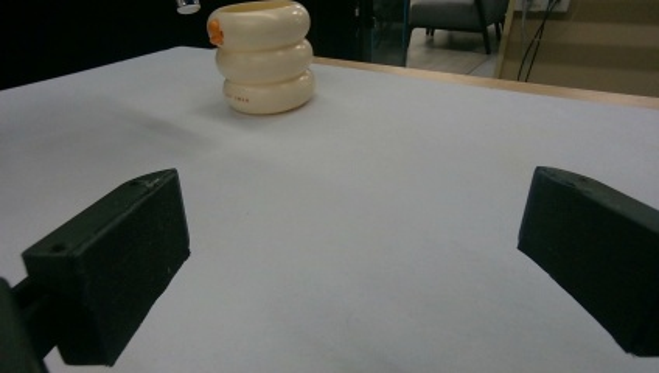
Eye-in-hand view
sensor-to-point [227, 330] distance	16 centimetres
point [348, 254] observed depth	19 centimetres
point [135, 139] z distance from camera	33 centimetres
distance point [111, 342] to point [135, 139]	32 centimetres
point [533, 283] depth estimate	16 centimetres
point [313, 62] z-depth	58 centimetres
estimated depth of point [111, 342]	6 centimetres
